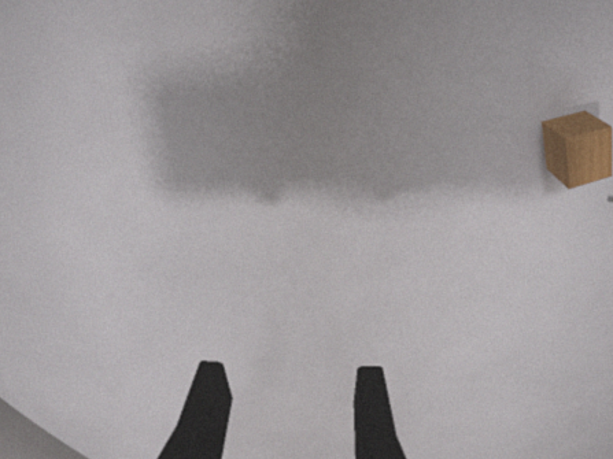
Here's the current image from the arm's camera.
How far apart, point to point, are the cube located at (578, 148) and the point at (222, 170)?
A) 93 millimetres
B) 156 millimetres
B

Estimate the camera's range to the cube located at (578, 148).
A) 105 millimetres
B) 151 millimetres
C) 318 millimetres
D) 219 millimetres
B

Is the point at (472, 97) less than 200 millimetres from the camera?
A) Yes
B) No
A

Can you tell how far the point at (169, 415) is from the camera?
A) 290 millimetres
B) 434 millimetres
A

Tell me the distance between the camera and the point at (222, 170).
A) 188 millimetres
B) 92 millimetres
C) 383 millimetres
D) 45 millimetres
A

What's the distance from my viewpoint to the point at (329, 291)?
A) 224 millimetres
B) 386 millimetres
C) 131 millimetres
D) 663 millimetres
A

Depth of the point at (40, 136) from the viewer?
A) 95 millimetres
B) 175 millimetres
B

